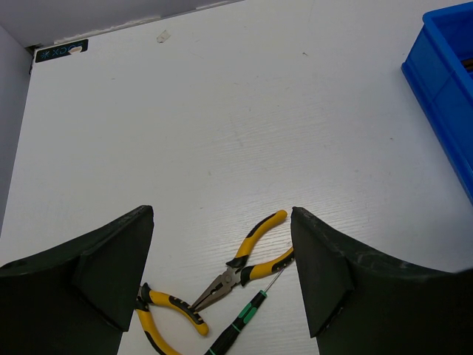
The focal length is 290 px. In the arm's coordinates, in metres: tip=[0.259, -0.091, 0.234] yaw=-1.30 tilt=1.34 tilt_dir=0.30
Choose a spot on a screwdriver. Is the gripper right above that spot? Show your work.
Screwdriver: pixel (229, 336)
Going straight down, the gripper lands at: (246, 273)
Offset right in the image ≈ -0.020 m
Offset up in the image ≈ -0.067 m
Image right, in the arm's axes = (cos(yaw), sin(yaw)) = (cos(-1.30), sin(-1.30)) = (0.267, -0.964)
Image up, in the arm's axes = (-sin(yaw), cos(yaw)) = (0.964, 0.267)
Move = offset right × image right + offset up × image up = -0.020 × (0.267, -0.964) + (-0.067) × (0.964, 0.267) = (-0.070, 0.001) m
Target = tip + move = (0.259, -0.091) + (-0.070, 0.001) = (0.189, -0.090) m
Distance to move = √((-0.070)² + 0.001²) = 0.070 m
Lined up (within 0.02 m)? 0.070 ≥ 0.02, so no
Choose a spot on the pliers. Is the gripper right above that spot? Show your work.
Pliers: pixel (237, 274)
Going straight down, the gripper lands at: (246, 273)
Offset right in the image ≈ -0.011 m
Offset up in the image ≈ -0.001 m
Image right, in the arm's axes = (cos(yaw), sin(yaw)) = (cos(-1.30), sin(-1.30)) = (0.267, -0.964)
Image up, in the arm's axes = (-sin(yaw), cos(yaw)) = (0.964, 0.267)
Move = offset right × image right + offset up × image up = -0.011 × (0.267, -0.964) + (-0.001) × (0.964, 0.267) = (-0.004, 0.010) m
Target = tip + move = (0.259, -0.091) + (-0.004, 0.010) = (0.255, -0.081) m
Distance to move = √((-0.004)² + 0.010²) = 0.011 m
Lined up (within 0.02 m)? 0.011 < 0.02, so yes
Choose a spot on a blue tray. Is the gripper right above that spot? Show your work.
Blue tray: pixel (437, 77)
Going straight down, the gripper lands at: (246, 273)
Offset right in the image ≈ 0.249 m
Offset up in the image ≈ 0.229 m
Image right, in the arm's axes = (cos(yaw), sin(yaw)) = (cos(-1.30), sin(-1.30)) = (0.267, -0.964)
Image up, in the arm's axes = (-sin(yaw), cos(yaw)) = (0.964, 0.267)
Move = offset right × image right + offset up × image up = 0.249 × (0.267, -0.964) + 0.229 × (0.964, 0.267) = (0.287, -0.179) m
Target = tip + move = (0.259, -0.091) + (0.287, -0.179) = (0.546, -0.270) m
Distance to move = √(0.287² + (-0.179)²) = 0.338 m
Lined up (within 0.02 m)? 0.338 ≥ 0.02, so no
